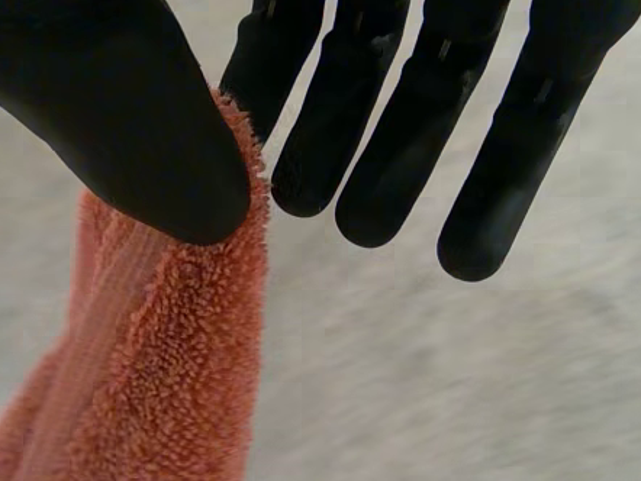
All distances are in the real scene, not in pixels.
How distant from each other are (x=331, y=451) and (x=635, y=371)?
33.2 cm

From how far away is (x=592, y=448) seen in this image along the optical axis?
1.938 feet

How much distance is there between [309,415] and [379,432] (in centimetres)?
7.8

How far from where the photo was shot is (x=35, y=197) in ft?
2.372

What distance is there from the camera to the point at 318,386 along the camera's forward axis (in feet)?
2.075

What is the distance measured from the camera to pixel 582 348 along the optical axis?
61.6 cm

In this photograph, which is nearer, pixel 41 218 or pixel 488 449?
pixel 488 449

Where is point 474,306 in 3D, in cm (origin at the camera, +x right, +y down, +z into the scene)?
(17.0, 7.3, 63.7)

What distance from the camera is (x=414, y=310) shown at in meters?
0.643

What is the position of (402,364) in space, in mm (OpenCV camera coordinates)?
(90, 137, 630)

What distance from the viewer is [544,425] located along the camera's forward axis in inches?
23.64

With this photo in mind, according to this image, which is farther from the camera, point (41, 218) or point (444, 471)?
point (41, 218)

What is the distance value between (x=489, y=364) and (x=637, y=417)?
0.511 feet

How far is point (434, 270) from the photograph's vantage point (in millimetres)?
652

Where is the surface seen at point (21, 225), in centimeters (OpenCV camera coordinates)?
(-38.4, -2.0, 71.5)

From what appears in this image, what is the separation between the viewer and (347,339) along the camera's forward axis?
64.2 cm

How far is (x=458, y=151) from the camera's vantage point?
0.682m

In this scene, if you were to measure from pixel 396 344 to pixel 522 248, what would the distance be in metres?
0.177

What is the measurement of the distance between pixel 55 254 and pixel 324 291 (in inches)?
13.42

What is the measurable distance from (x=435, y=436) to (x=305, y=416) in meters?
0.142
